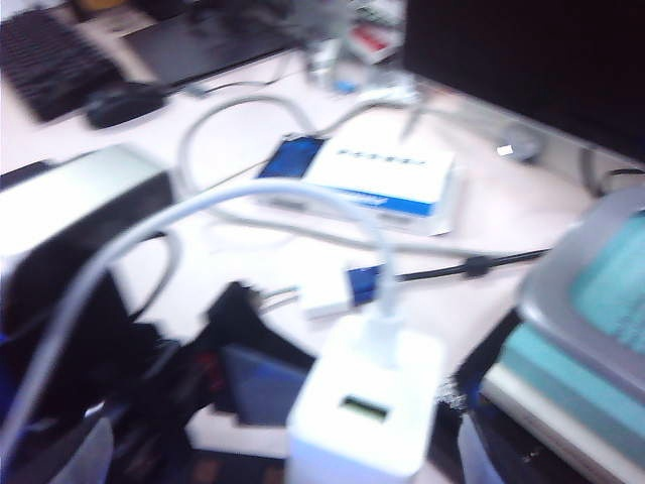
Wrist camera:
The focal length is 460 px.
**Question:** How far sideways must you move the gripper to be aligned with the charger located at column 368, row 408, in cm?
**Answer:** right 1.9 cm

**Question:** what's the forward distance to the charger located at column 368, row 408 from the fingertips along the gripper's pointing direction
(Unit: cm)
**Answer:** 1.5 cm

